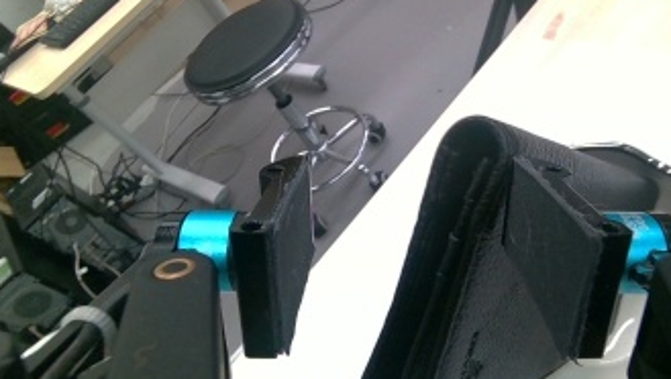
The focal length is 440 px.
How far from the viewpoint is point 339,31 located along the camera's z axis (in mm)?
1864

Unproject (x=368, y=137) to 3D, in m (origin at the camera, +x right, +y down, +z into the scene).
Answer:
(0.094, -0.146, 1.240)

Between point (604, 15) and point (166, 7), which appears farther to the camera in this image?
point (166, 7)

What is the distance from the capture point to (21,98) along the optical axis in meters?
2.195

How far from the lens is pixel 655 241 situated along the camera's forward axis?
7.6cm

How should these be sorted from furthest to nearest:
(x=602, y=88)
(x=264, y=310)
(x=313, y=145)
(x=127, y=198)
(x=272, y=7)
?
(x=127, y=198), (x=313, y=145), (x=272, y=7), (x=602, y=88), (x=264, y=310)

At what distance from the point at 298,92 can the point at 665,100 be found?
1.488 metres

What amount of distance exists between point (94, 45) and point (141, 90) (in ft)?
1.810

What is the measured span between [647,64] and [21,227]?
1544 mm

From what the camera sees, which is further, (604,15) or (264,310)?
(604,15)

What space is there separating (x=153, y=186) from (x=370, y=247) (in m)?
1.522

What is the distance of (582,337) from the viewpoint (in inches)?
2.92

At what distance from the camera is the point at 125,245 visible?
1493 mm

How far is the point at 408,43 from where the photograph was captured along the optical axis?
63.19 inches

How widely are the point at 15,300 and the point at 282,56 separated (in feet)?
3.052

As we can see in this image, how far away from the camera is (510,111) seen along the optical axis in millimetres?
402

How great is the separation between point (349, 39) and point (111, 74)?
2.878 ft

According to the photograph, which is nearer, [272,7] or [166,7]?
[272,7]

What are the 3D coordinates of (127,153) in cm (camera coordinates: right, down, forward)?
(-85.5, -14.8, 190.0)

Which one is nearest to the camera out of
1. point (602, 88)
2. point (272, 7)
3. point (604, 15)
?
point (602, 88)

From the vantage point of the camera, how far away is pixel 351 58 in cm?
171.0

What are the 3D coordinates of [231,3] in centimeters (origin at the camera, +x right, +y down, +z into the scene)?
(-52.3, -94.7, 228.6)

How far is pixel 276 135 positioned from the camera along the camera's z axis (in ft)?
5.330
